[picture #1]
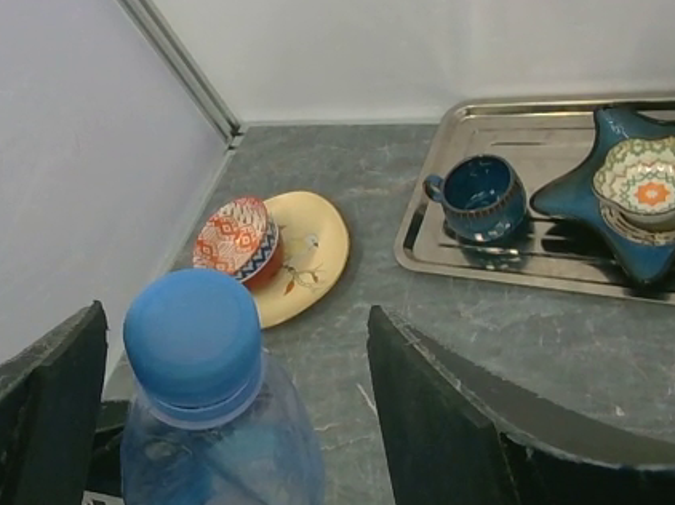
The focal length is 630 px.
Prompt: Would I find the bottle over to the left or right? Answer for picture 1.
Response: left

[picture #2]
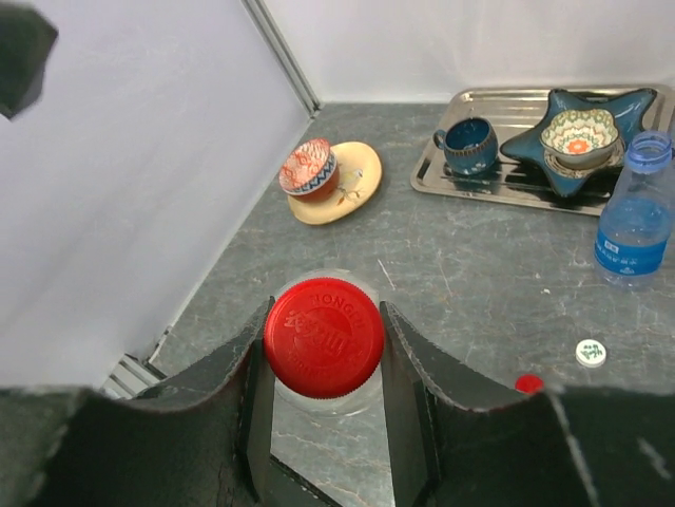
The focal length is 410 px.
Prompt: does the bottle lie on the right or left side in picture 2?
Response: right

